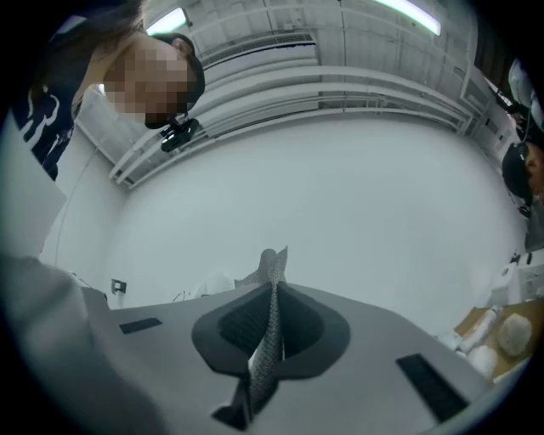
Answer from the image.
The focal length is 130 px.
Along the viewing direction, how far away is the spot at pixel <246, 192>?
33.2 inches, roughly.
Tell me how far into the scene the spot at pixel <209, 178> sits, measured from the camera.
It's about 40.6 inches away.
I need to know: is the spot at pixel <167, 267> nearer the camera than the spot at pixel <350, 252> is?
no
depth from camera for the spot at pixel <178, 235>
Somewhere near 32.1 inches.
Depth to the spot at pixel <317, 124>, please.
Roughly 43.6 inches from the viewpoint.
Range to the spot at pixel <371, 127>?
Depth: 36.7 inches.
